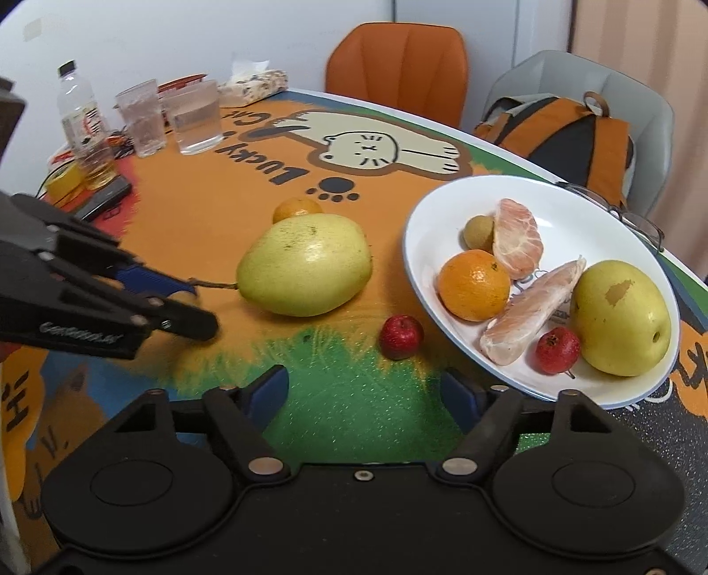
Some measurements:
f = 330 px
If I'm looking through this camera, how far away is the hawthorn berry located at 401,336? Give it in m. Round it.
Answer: About 0.17 meters.
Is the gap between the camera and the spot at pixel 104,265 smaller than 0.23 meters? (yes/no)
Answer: Yes.
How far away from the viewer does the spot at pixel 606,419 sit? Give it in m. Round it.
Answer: About 0.06 meters.
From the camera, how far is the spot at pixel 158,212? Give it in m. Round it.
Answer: About 0.31 meters.
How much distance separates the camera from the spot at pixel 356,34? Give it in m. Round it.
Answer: About 0.87 meters.
